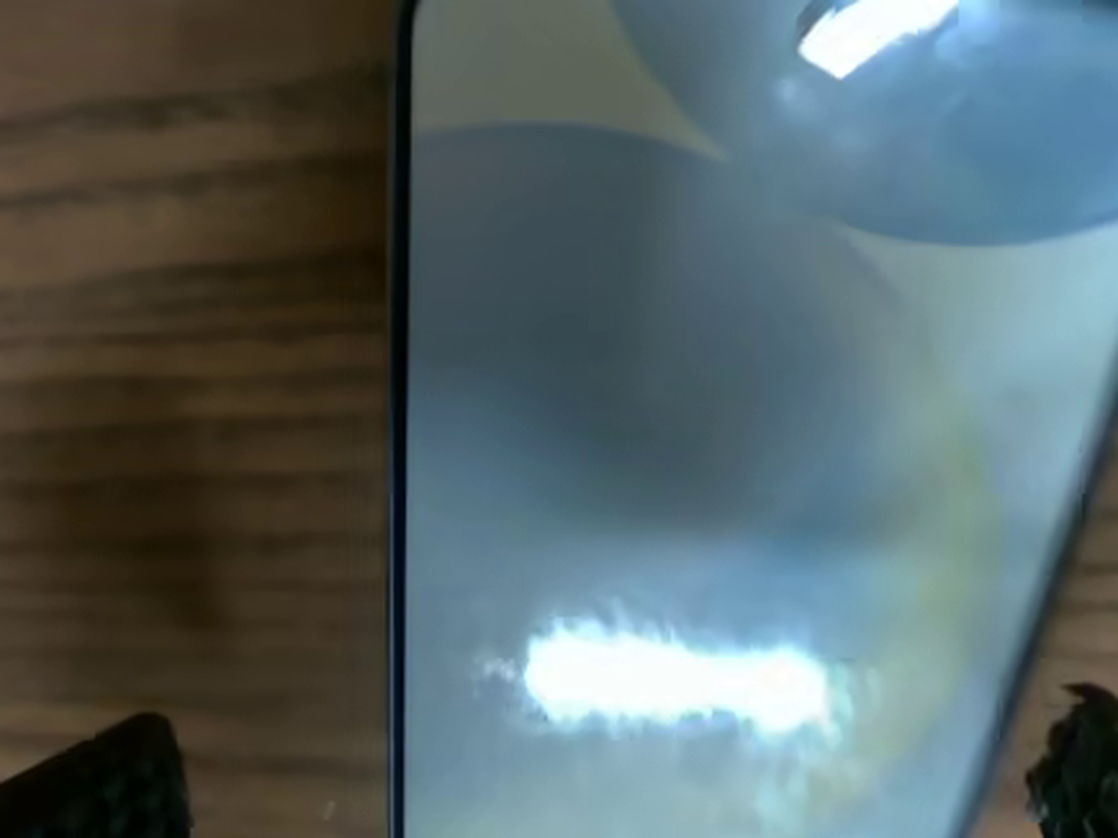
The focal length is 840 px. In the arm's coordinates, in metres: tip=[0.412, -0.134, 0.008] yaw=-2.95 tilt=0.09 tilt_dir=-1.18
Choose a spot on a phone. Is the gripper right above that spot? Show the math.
Phone: pixel (790, 222)
Where the gripper would land: (585, 693)
Gap right in the picture ≈ 0.020 m
Gap up in the picture ≈ 0.058 m
Picture right, in the arm's axes = (cos(yaw), sin(yaw)) = (cos(-2.95), sin(-2.95)) = (-0.982, -0.190)
Picture up, in the arm's axes = (-sin(yaw), cos(yaw)) = (0.190, -0.982)
Move = gap right × picture right + gap up × picture up = 0.020 × (-0.982, -0.190) + 0.058 × (0.190, -0.982) = (-0.009, -0.061) m
Goal = tip + move = (0.412, -0.134) + (-0.009, -0.061) = (0.403, -0.195) m
Length of the move = √((-0.009)² + (-0.061)²) = 0.062 m
Lined up (within 0.02 m)? 0.062 ≥ 0.02, so no
